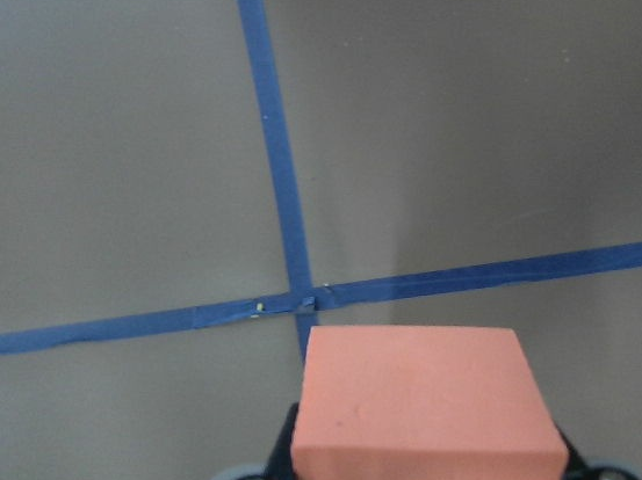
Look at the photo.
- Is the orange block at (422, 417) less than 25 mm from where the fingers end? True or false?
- false
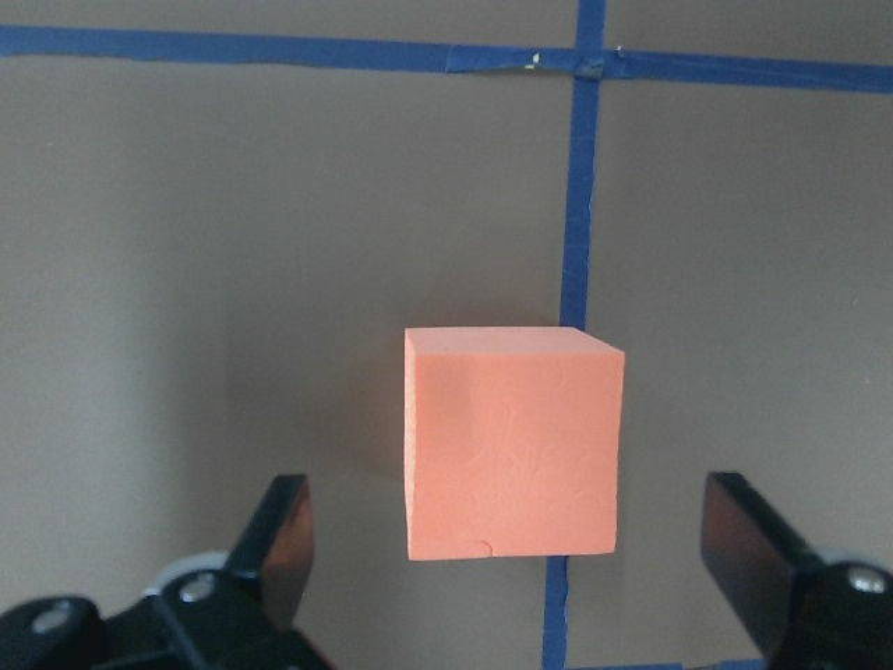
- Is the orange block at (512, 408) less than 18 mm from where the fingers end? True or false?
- false
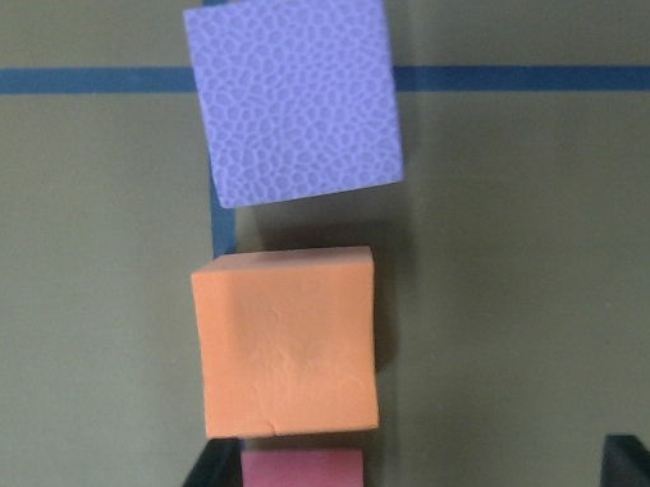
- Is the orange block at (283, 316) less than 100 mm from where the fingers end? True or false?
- true
